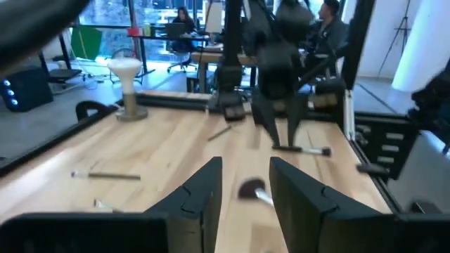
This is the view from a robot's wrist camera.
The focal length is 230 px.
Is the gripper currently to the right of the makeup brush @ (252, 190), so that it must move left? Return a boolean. false
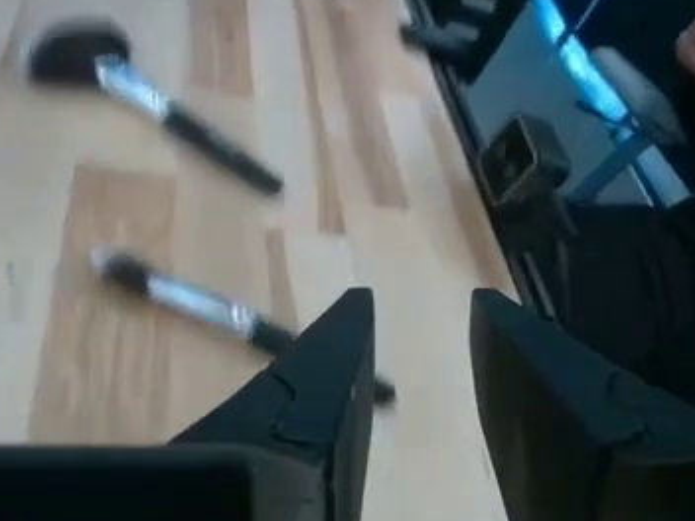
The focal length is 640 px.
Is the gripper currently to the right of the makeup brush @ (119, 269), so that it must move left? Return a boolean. true
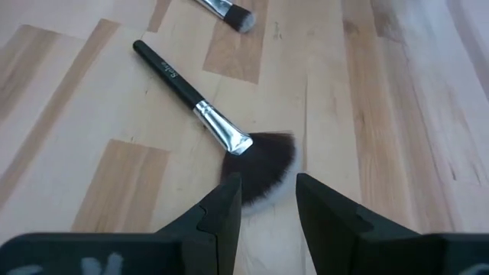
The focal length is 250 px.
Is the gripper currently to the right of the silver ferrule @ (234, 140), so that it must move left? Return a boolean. true
